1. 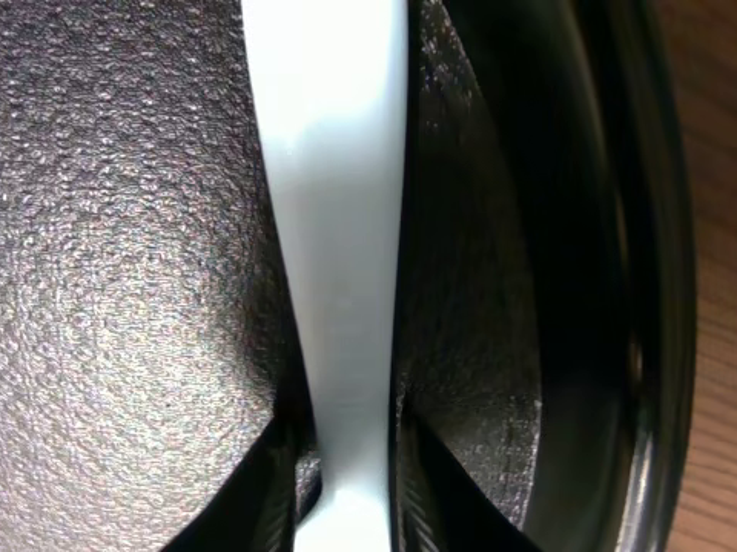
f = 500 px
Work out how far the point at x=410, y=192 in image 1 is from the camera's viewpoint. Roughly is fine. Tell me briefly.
About 85 millimetres.
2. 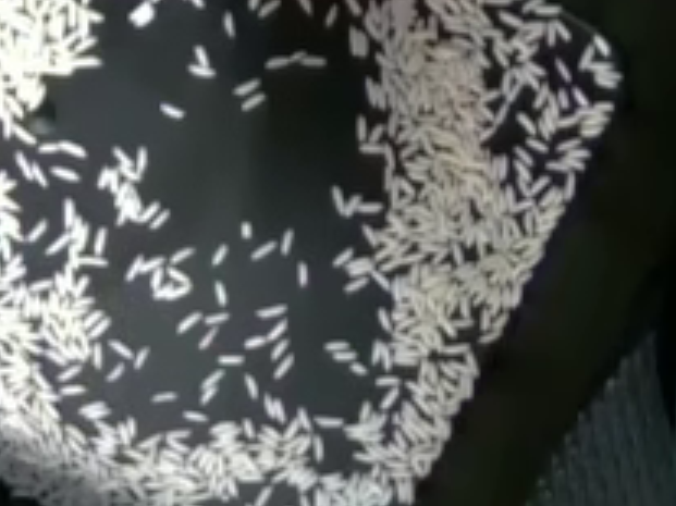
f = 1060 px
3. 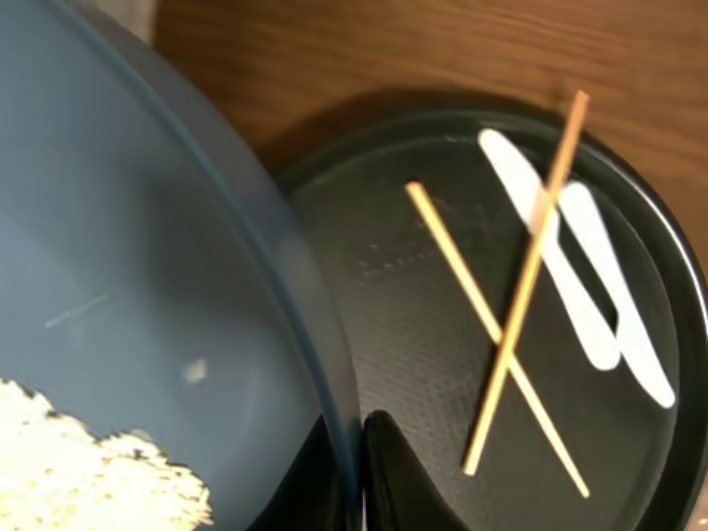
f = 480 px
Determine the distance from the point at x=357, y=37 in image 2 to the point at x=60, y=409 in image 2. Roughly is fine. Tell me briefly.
Roughly 115 millimetres.
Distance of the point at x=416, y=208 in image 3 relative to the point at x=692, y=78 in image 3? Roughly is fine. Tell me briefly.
Straight line: 224 millimetres.
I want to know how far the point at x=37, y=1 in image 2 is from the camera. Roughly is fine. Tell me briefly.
The point at x=37, y=1 in image 2 sits about 248 millimetres away.
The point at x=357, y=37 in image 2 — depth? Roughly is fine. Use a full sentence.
The camera is 258 millimetres from the point at x=357, y=37 in image 2.
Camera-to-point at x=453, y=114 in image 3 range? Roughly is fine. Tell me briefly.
I'd say 279 millimetres.
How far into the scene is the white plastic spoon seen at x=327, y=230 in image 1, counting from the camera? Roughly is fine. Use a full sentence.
The white plastic spoon seen at x=327, y=230 in image 1 sits about 85 millimetres away.
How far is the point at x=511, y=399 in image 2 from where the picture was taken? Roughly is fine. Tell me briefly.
268 millimetres from the camera.
